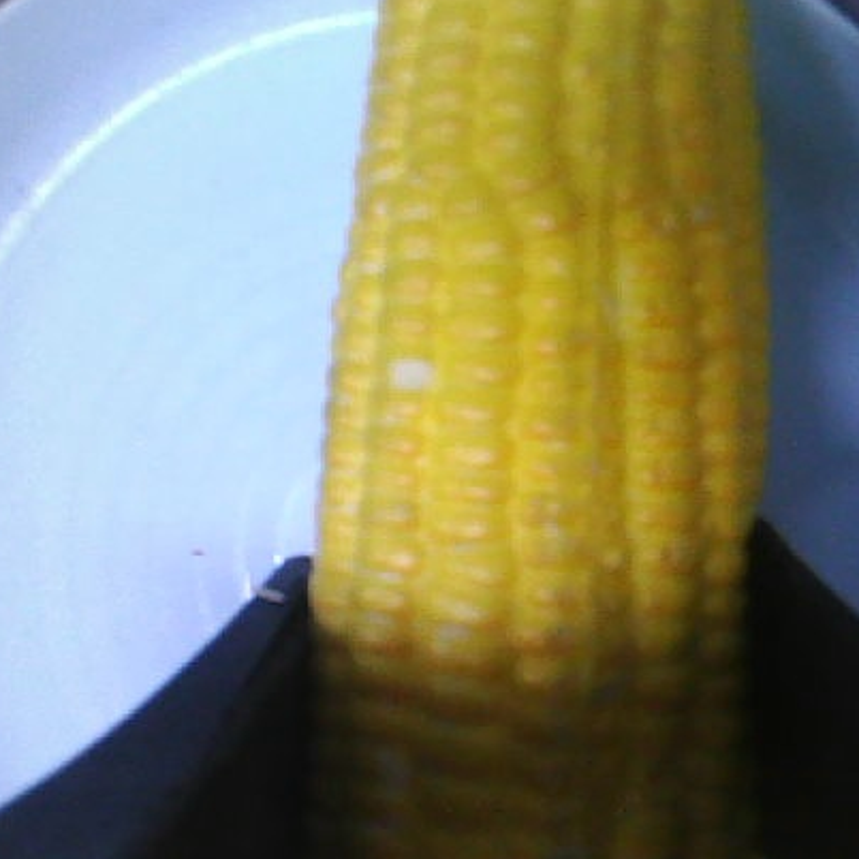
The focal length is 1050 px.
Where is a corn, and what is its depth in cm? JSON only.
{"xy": [545, 447], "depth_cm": 9.3}
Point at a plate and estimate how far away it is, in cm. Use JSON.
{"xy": [92, 219], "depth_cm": 16.6}
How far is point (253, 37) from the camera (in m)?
0.157
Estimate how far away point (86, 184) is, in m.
0.166
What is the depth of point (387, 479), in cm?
9.8
